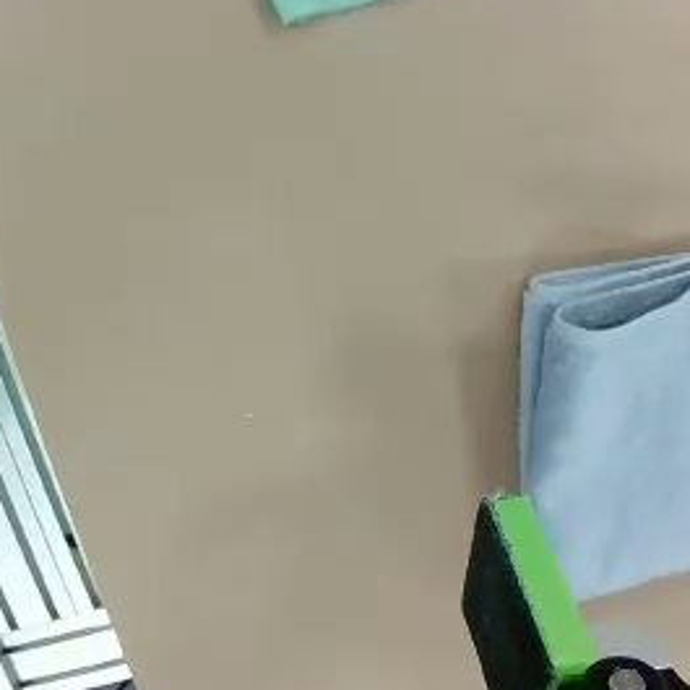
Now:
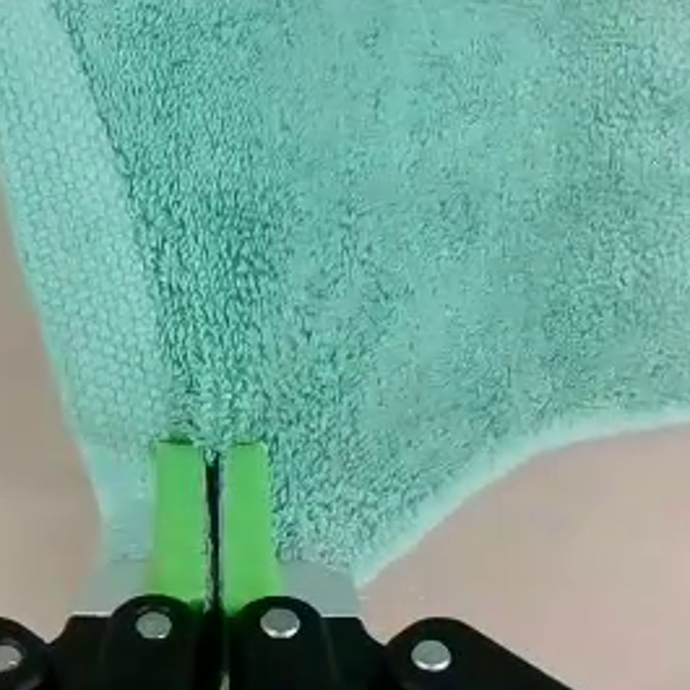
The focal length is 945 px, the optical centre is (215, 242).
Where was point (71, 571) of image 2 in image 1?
[339, 98]
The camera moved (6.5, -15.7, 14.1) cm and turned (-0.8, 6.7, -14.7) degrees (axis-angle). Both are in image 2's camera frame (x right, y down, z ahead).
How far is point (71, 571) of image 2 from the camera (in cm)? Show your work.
In image 1: (339, 98)
Lens distortion: too large to triangulate
Depth ~ 26.8 cm
